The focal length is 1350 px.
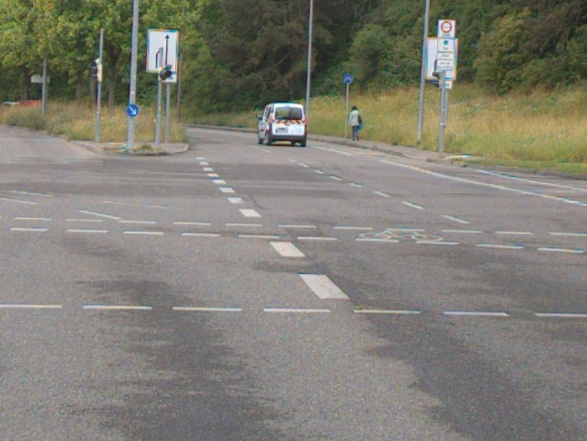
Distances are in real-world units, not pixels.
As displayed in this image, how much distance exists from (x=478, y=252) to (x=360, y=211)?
611cm

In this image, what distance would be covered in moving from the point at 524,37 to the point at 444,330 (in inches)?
2512

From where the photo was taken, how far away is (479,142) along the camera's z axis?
4796 cm

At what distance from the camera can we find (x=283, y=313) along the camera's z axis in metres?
10.0

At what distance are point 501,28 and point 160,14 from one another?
67.6 ft

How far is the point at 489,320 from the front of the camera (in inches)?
395

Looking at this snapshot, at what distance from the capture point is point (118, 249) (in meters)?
14.0

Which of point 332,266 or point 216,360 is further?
point 332,266

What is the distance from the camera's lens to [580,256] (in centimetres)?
1452

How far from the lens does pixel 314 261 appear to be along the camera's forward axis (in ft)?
44.1

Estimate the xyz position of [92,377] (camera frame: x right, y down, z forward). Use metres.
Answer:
(-1.14, 0.84, 7.62)

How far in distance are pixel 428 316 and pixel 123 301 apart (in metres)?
2.33

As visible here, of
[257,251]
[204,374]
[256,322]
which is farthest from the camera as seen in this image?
[257,251]

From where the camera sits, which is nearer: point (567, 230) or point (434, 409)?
point (434, 409)

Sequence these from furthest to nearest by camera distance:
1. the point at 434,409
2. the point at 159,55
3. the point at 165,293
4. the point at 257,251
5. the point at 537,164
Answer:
1. the point at 159,55
2. the point at 537,164
3. the point at 257,251
4. the point at 165,293
5. the point at 434,409

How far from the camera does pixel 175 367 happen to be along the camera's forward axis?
26.0 ft

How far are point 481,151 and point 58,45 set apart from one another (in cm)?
2603

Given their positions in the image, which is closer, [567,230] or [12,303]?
[12,303]

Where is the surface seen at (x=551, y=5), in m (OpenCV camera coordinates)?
(13.72, -10.91, 72.23)

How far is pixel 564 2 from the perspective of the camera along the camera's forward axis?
73.8m

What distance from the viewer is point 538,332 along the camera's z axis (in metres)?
9.58

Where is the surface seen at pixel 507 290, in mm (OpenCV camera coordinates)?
(1807, 557, 11691)

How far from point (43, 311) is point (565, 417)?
431 centimetres
